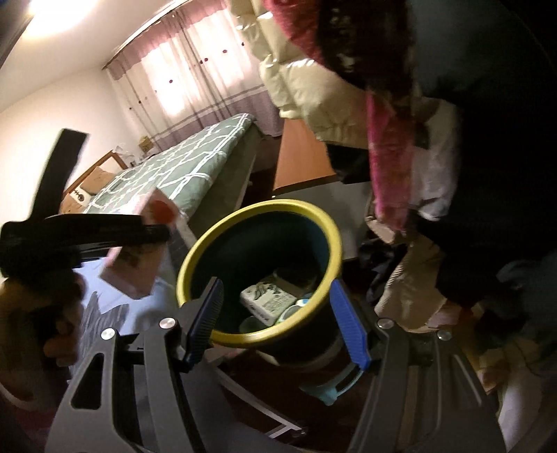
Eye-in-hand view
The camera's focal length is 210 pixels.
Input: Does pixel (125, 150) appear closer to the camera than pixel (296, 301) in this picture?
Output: no
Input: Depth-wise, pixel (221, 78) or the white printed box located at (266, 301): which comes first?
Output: the white printed box located at (266, 301)
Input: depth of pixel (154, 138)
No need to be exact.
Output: 2.9 m
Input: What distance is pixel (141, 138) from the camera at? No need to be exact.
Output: 2.9 m
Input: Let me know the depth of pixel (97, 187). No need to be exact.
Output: 2.0 m
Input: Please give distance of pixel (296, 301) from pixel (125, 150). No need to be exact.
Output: 3.7 m
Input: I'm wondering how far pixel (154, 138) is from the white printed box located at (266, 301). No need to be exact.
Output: 3.7 m
